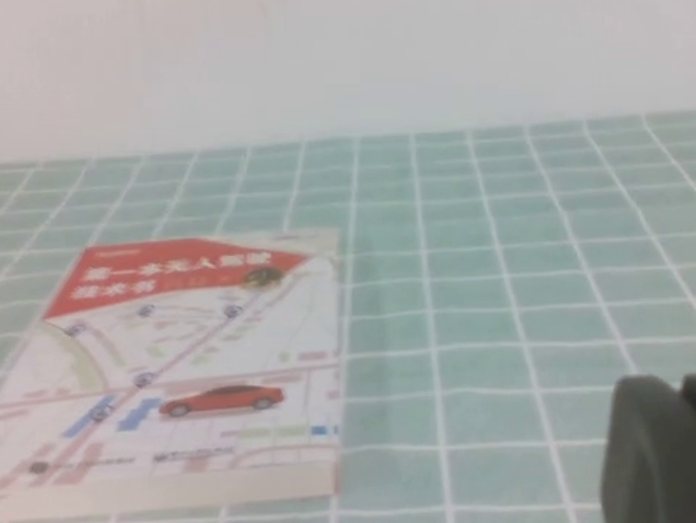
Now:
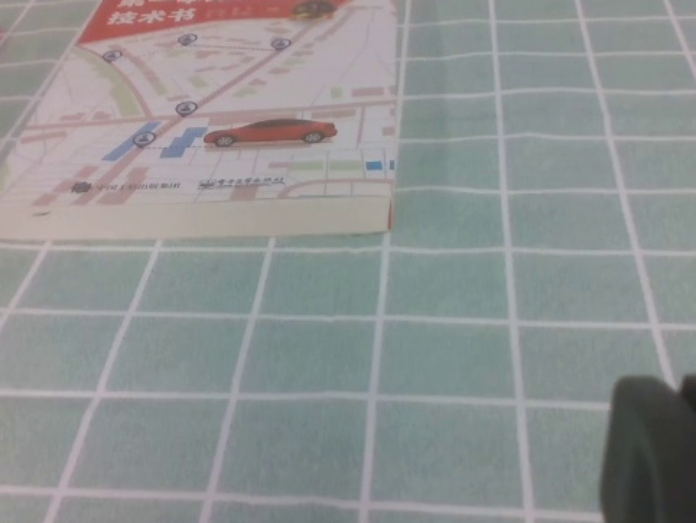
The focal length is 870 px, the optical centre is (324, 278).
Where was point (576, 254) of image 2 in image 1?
[514, 511]
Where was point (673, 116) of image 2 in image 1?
[594, 366]
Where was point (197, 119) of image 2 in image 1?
[153, 389]
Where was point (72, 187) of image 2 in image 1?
[31, 467]
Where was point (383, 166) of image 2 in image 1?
[327, 431]
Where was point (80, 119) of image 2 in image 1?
[41, 395]
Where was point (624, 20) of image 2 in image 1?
[543, 275]
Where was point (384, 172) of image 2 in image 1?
[329, 437]
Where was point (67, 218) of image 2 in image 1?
[23, 499]
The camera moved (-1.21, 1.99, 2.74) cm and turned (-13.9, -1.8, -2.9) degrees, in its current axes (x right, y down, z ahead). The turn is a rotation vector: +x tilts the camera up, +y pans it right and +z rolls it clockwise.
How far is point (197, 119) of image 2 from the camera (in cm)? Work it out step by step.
In image 1: (153, 389)
Lens distortion: small
Corrected for the turn = (153, 389) rotated by (13.9, 1.8, 2.9) degrees = (181, 169)
Shift in y = 169 − 119 = 50 px
Pixels from centre = 169 − 278 = -109 px
Depth = (focal length × move down − pixels from centre × move ahead) ÷ shift = (870 × 1.99 − (-109) × 2.74) ÷ 50 = (1731.3 − (-298.66)) ÷ 50 = 2029.96 ÷ 50 = 40.6 cm
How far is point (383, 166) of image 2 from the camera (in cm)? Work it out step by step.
In image 1: (327, 431)
Lens distortion: small
Corrected for the turn = (327, 431) rotated by (13.9, 1.8, 2.9) degrees = (352, 219)
Shift in y = 219 − 166 = 53 px
Pixels from centre = 219 − 278 = -59 px
Depth = (focal length × move down − pixels from centre × move ahead) ÷ shift = (870 × 1.99 − (-59) × 2.74) ÷ 53 = (1731.3 − (-161.66)) ÷ 53 = 1892.96 ÷ 53 = 35.7 cm
